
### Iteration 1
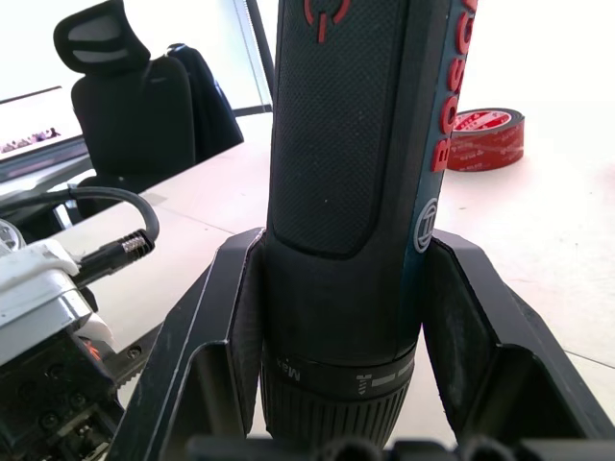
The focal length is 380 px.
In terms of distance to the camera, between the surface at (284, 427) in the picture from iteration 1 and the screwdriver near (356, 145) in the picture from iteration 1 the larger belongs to the surface at (284, 427) in the picture from iteration 1.

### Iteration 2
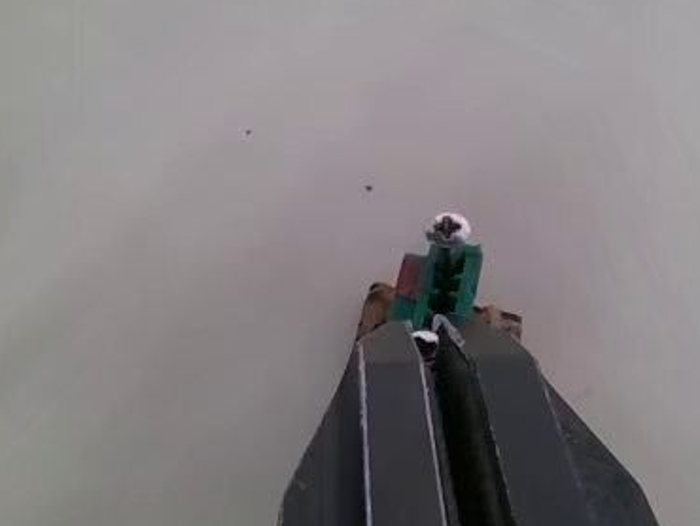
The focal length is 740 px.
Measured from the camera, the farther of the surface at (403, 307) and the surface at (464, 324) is the surface at (403, 307).

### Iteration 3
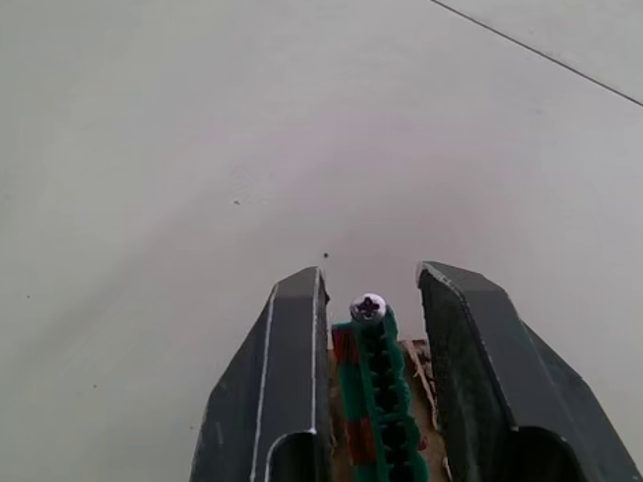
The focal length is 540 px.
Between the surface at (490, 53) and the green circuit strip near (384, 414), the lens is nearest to the green circuit strip near (384, 414).
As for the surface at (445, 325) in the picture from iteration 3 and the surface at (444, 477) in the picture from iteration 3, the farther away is the surface at (444, 477) in the picture from iteration 3.
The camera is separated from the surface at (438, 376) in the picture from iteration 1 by 7 centimeters.
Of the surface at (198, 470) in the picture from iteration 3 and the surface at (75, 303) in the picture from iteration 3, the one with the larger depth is the surface at (75, 303) in the picture from iteration 3.
